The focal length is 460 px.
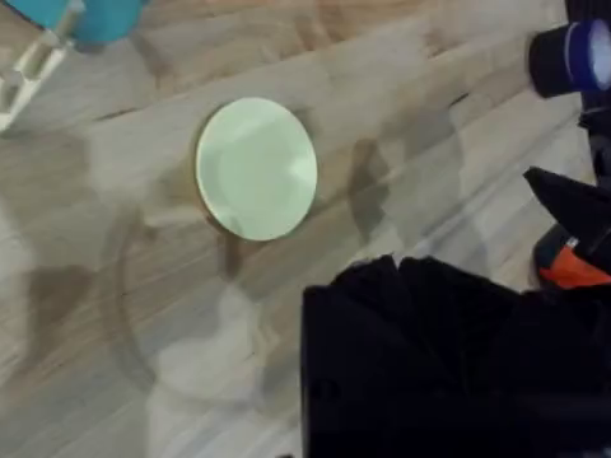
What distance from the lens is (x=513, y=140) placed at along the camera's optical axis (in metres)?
0.636

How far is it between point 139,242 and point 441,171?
0.354 m

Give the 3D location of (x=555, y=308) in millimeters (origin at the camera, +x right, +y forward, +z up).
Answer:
(84, 158, -27)

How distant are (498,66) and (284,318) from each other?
44.6cm

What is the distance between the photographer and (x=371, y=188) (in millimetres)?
463

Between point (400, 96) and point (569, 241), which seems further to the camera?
point (569, 241)

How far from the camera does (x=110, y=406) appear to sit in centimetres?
30.6

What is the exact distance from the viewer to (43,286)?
281 mm

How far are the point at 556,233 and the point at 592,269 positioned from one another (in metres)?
0.080

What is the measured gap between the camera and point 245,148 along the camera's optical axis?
36.7cm

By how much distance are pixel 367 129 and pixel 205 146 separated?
0.180 m

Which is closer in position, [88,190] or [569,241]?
[88,190]

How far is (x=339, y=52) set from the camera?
436 millimetres

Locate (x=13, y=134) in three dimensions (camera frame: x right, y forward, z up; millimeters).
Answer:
(-173, 271, 56)

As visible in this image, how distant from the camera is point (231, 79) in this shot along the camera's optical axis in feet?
1.192

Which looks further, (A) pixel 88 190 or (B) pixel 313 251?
(B) pixel 313 251

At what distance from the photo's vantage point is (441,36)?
53.4cm

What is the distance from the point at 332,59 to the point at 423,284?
0.314 meters

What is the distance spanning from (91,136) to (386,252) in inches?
11.72

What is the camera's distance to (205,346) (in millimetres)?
350

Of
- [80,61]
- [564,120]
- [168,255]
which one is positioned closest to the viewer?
[80,61]

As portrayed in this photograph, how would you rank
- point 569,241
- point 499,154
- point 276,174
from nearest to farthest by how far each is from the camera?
point 276,174 → point 499,154 → point 569,241

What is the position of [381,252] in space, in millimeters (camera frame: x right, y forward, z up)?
(77, 473, -24)
